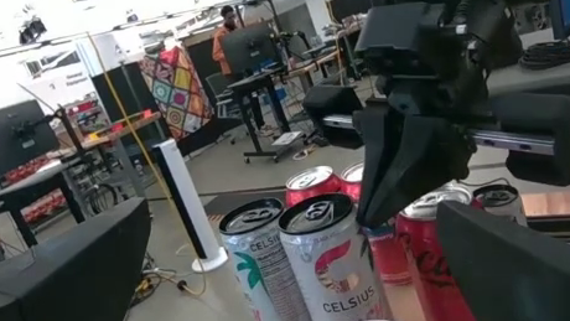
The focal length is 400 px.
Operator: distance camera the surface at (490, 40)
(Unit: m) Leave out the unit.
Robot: 0.299
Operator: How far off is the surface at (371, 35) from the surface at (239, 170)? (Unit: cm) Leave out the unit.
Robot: 427.7
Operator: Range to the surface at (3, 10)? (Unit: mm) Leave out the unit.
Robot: 4020
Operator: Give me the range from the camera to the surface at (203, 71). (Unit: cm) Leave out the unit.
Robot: 570.5
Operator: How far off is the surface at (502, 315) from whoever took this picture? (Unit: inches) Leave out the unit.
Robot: 3.4
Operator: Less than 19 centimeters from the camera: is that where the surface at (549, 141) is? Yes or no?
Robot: No.
